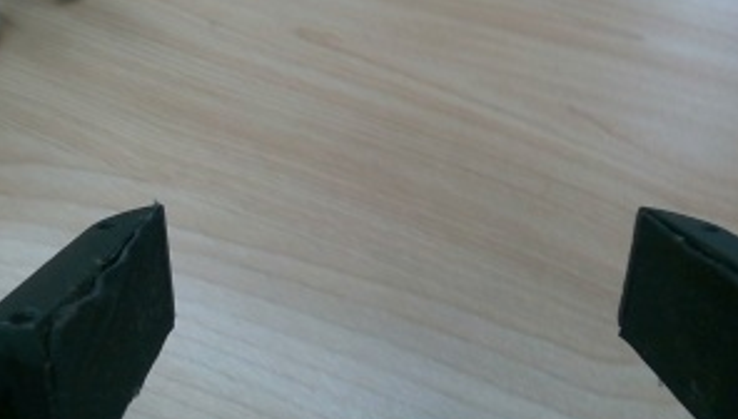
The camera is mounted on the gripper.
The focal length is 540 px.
distance camera the spot at pixel (198, 148)
(in centimeters) No need to be exact. 19 cm
Need depth of the spot at pixel (250, 400) from the camera. (in centimeters) No need to be exact. 15 cm
how about the spot at pixel (41, 395), is it farther than 3 cm from the camera yes
Seen from the camera, which is farther off, the spot at pixel (656, 83) or the spot at pixel (218, 345)? the spot at pixel (656, 83)
